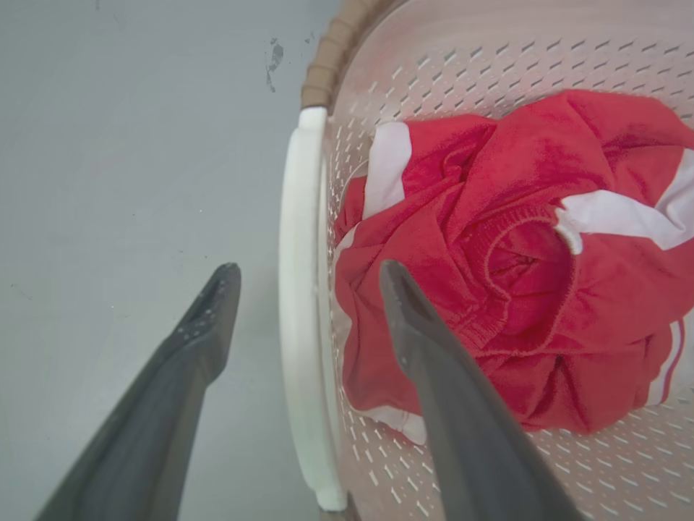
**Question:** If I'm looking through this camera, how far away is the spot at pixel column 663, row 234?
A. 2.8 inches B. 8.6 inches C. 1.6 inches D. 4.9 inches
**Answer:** B.

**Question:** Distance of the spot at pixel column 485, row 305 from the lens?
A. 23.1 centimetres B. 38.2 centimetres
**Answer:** A.

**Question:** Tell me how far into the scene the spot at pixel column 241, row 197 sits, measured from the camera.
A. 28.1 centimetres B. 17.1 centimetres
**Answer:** A.

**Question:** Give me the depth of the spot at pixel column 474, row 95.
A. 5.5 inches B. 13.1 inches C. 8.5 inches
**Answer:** C.

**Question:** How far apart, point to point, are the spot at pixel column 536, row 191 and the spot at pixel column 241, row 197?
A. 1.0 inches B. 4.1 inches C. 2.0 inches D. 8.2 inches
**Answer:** D.

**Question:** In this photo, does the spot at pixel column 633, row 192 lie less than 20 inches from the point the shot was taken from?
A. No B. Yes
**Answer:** B.

